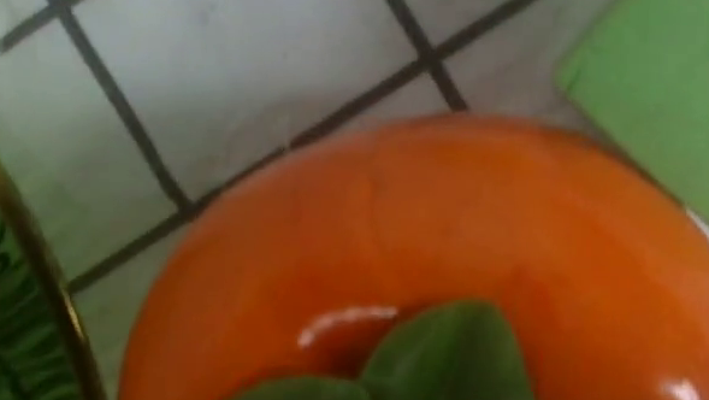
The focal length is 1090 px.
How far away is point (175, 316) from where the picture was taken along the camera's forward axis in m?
0.143

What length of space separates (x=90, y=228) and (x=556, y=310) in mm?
98

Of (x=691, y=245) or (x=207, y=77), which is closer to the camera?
(x=691, y=245)

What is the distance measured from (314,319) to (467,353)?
2.0 centimetres

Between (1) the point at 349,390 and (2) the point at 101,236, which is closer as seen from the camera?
(1) the point at 349,390

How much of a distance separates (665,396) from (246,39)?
9.2cm

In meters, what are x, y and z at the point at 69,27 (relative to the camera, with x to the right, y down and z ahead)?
(-0.049, -0.029, 0.187)

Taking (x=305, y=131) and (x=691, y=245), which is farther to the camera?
(x=305, y=131)

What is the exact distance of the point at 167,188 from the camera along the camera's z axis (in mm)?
190

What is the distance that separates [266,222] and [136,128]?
58 mm

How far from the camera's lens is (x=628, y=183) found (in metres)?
0.139

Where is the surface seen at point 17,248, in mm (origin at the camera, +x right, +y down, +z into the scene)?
(-58, 8, 187)

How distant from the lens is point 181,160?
7.43 inches

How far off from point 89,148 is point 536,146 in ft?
0.285

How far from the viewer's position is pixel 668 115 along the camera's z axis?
139 millimetres

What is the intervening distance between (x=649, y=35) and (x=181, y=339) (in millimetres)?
70

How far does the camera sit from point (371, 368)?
0.424ft

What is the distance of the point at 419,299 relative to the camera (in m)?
0.129

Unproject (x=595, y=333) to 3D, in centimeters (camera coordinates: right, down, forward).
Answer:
(2.8, 1.5, 12.7)

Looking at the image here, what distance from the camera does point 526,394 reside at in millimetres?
125

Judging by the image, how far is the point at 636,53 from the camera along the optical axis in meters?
0.138
